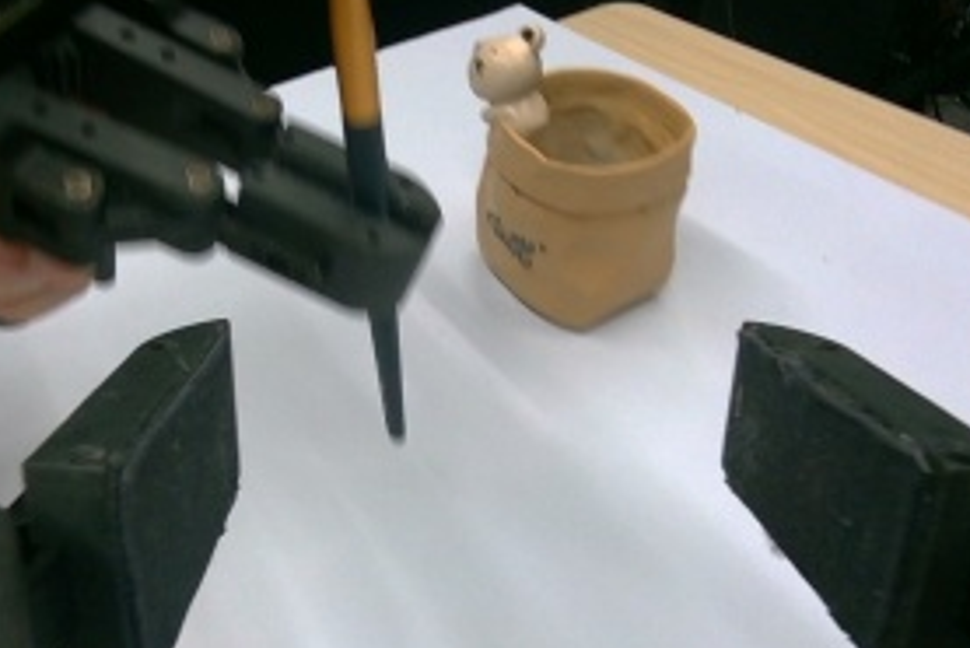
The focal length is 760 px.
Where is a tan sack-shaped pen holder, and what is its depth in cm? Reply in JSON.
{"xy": [583, 187], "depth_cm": 25.7}
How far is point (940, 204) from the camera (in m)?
0.376
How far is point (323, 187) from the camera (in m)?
0.167
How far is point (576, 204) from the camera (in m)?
0.264
